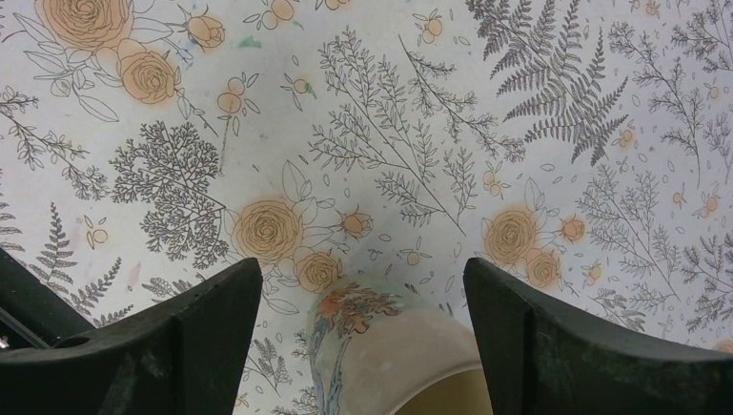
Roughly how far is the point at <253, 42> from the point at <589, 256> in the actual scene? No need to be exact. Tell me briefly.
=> ~289 mm
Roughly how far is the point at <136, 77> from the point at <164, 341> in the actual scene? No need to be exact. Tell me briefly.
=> ~187 mm
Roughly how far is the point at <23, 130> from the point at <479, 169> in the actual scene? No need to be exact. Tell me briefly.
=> ~264 mm
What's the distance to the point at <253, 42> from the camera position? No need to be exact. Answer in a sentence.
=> It's about 233 mm away.
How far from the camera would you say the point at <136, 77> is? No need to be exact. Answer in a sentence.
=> I'd say 218 mm.
